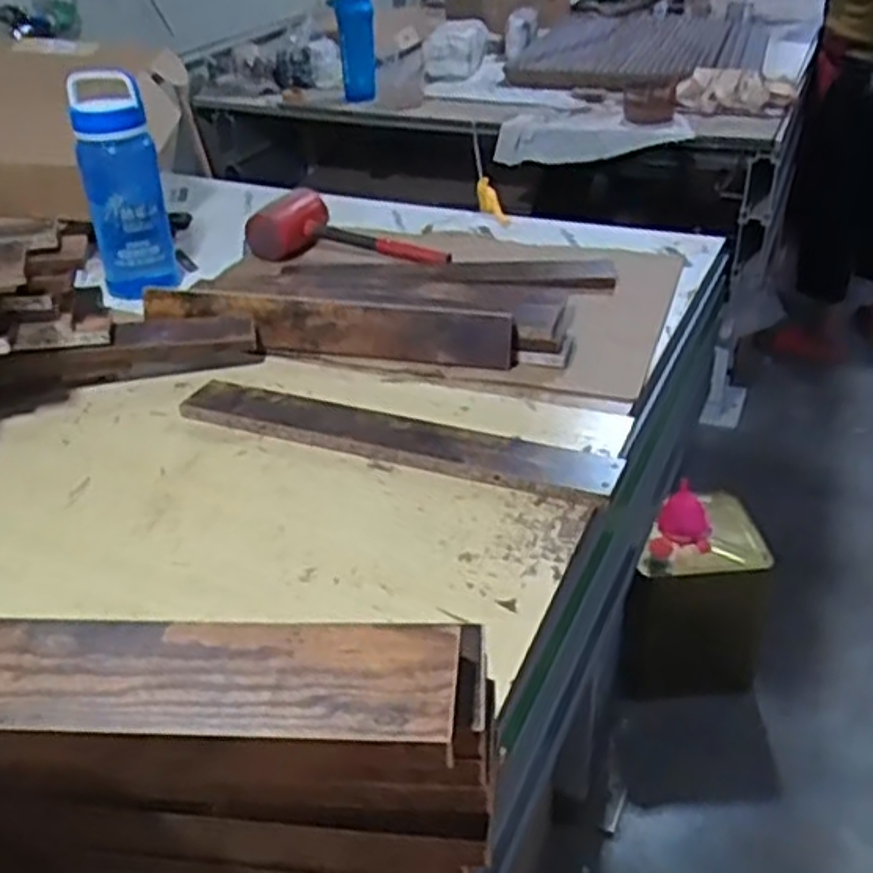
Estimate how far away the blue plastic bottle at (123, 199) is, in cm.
123.0
